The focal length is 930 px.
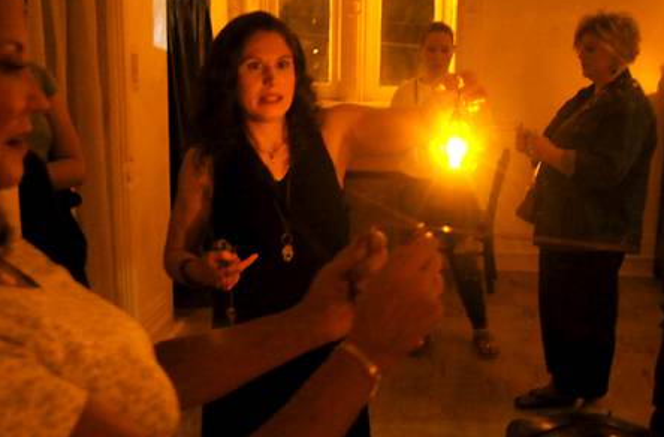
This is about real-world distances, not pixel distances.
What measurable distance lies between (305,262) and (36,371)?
141 cm

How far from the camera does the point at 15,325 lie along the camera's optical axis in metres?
0.80

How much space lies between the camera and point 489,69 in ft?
20.4

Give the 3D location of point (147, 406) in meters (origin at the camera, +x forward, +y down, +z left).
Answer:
(0.93, 0.19, 0.19)

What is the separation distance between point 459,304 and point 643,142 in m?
2.37

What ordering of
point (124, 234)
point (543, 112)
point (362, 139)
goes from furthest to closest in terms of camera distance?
point (543, 112) → point (124, 234) → point (362, 139)

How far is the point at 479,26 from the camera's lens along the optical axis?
6181mm

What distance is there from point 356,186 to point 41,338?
4934mm

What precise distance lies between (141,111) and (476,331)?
1963 millimetres

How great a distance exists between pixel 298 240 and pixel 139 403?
1264 millimetres

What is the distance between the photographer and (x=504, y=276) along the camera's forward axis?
20.5ft

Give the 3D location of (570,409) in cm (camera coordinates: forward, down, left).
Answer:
(389, 80, -100)

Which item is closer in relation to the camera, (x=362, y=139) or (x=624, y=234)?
(x=362, y=139)

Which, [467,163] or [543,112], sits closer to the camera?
[467,163]

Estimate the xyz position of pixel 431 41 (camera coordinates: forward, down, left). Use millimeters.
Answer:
(4586, -854, -478)

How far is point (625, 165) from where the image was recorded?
3358 millimetres

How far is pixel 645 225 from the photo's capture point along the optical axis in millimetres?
6295

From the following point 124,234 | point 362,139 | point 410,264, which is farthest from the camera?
point 124,234

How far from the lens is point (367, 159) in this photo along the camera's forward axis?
2637 millimetres

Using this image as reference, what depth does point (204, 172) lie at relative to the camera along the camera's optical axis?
2203 mm

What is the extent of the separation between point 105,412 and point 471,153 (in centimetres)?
144

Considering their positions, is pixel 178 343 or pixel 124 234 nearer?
pixel 178 343

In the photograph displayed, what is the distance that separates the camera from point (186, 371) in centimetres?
128
